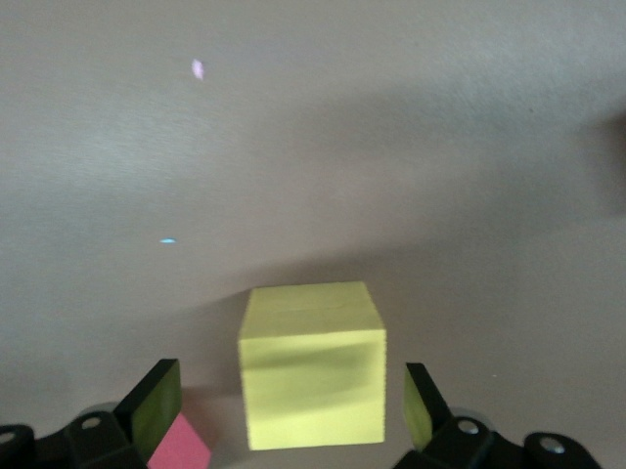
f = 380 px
1. How wide is the yellow block, so I know how far to open the claw?
Looks like 6.4 cm.
2. i need the depth for the yellow block
The yellow block sits about 16.7 cm away.
